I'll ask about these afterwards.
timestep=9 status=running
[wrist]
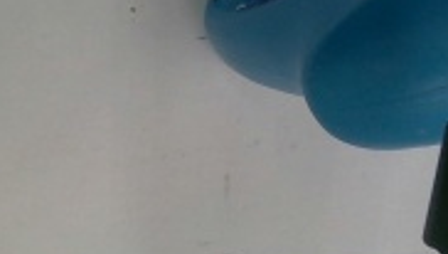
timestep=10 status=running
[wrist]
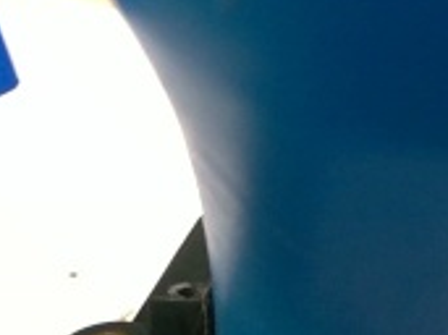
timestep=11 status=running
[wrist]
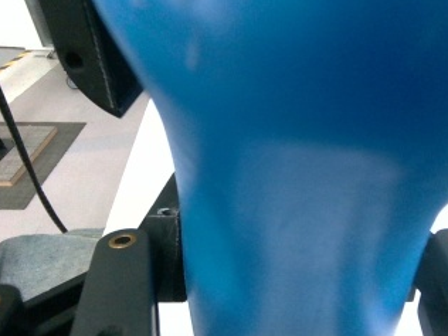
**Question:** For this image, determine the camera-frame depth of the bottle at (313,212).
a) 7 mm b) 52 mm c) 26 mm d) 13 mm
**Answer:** b

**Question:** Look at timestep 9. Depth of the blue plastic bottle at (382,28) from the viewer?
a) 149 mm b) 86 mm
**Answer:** a

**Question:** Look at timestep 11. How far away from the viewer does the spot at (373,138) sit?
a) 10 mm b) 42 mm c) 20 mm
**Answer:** b

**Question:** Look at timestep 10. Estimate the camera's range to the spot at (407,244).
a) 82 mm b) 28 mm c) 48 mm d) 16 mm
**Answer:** c

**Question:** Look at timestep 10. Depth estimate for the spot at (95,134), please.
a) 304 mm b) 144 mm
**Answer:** a

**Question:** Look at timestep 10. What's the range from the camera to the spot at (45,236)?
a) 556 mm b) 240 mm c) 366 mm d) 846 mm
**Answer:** b

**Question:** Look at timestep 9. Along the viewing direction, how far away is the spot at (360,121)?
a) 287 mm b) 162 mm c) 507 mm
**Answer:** b

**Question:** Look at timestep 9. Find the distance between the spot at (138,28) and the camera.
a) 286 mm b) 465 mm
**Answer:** a

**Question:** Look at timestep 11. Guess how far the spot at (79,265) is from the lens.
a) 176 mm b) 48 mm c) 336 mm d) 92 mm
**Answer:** c

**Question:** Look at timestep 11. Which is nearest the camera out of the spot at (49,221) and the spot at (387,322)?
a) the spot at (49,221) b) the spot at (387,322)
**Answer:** b

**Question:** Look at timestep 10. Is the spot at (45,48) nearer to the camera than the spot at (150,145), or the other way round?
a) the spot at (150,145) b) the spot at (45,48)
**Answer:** a

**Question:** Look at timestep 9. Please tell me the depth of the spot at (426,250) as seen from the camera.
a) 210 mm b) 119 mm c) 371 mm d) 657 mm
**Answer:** c

